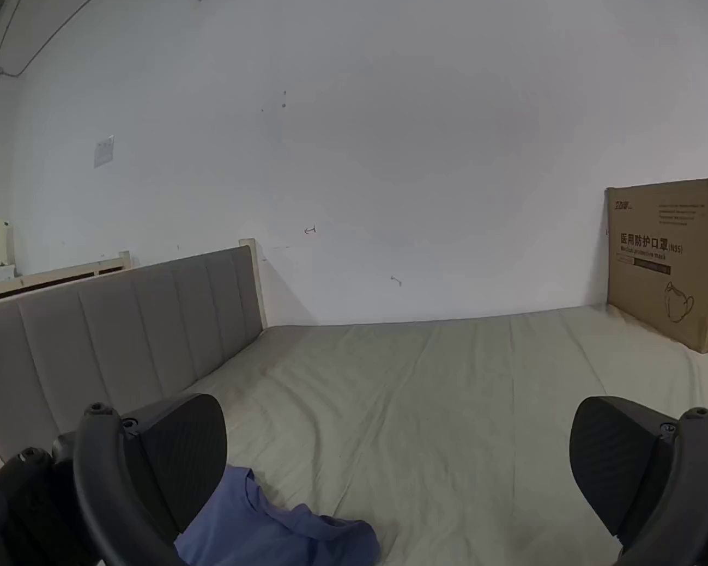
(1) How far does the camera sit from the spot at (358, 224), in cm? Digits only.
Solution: 121
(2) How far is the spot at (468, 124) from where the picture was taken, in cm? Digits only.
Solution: 103
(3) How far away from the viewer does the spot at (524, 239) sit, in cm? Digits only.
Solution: 108
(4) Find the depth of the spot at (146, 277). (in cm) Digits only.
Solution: 71
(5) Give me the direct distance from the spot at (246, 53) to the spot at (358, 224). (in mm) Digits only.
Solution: 1002
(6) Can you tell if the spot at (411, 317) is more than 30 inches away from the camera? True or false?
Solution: True.
